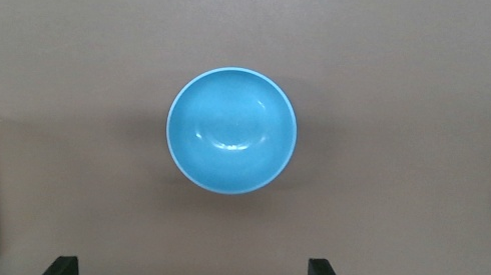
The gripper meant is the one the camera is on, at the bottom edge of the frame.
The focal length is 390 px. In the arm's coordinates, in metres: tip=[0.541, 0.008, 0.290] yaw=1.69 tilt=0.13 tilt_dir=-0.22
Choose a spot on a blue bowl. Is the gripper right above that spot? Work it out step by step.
Blue bowl: pixel (230, 120)
Where the gripper would land: (221, 121)
Gap right in the picture ≈ 0.010 m
Gap up in the picture ≈ 0.002 m
Picture right, in the arm's axes = (cos(yaw), sin(yaw)) = (cos(1.69), sin(1.69)) = (-0.119, 0.993)
Picture up, in the arm's axes = (-sin(yaw), cos(yaw)) = (-0.993, -0.119)
Move = gap right × picture right + gap up × picture up = 0.010 × (-0.119, 0.993) + 0.002 × (-0.993, -0.119) = (-0.003, 0.010) m
New position = tip + move = (0.541, 0.008) + (-0.003, 0.010) = (0.538, 0.018) m
Length of the move = √((-0.003)² + 0.010²) = 0.010 m
Lined up (within 0.02 m)? 0.010 < 0.02, so yes
